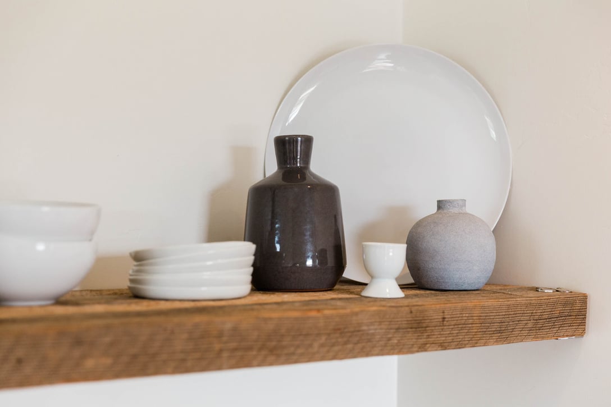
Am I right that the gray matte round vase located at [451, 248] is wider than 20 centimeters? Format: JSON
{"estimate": false}

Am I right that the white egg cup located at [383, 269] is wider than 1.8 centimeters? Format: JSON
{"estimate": true}

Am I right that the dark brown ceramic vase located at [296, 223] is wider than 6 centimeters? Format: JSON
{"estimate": true}

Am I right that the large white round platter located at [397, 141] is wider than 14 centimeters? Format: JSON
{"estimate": true}

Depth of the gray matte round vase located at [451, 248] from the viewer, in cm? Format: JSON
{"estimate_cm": 106.5}

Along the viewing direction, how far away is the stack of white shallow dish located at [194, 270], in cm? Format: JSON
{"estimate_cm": 93.2}

